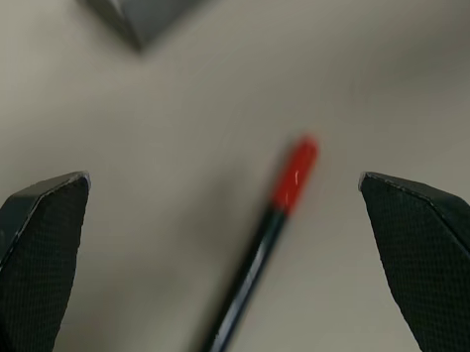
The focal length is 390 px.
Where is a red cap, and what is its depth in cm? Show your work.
Position in the image: (303, 156)
Endpoints: (279, 208), (312, 138)
Apparent size = √((312 - 279)² + (208 - 138)²) = 77 px
True size ≈ 3.7 cm
Depth = focal length × true size / apparent size = 390 × 3.7 / 77 = 18.7 cm
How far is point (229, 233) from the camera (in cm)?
18.2
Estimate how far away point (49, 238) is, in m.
0.074
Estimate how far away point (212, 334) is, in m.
0.163
